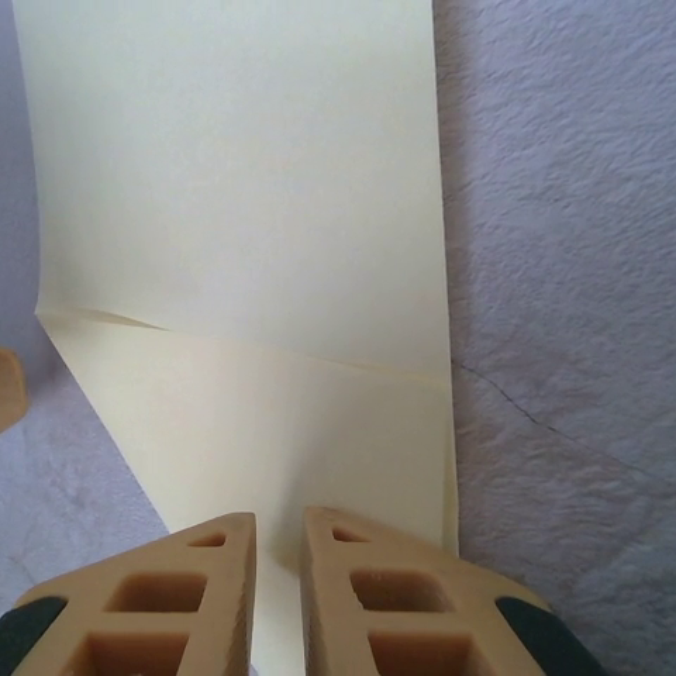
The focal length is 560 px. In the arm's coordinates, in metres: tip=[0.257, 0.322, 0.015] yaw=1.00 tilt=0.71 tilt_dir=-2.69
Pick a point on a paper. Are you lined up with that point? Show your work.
Paper: at (235, 154)
Going straight down, the gripper lands at: (295, 526)
Error right in the picture ≈ -0.010 m
Error up in the picture ≈ 0.064 m
Picture right, in the arm's axes = (cos(yaw), sin(yaw)) = (cos(1.00), sin(1.00)) = (0.540, 0.841)
Picture up, in the arm's axes = (-sin(yaw), cos(yaw)) = (-0.841, 0.540)
Move = error right × picture right + error up × picture up = -0.010 × (0.540, 0.841) + 0.064 × (-0.841, 0.540) = (-0.059, 0.026) m
New position = tip + move = (0.257, 0.322) + (-0.059, 0.026) = (0.198, 0.348) m
Length of the move = √((-0.059)² + 0.026²) = 0.064 m
Lined up (within 0.02 m)? 0.064 ≥ 0.02, so no
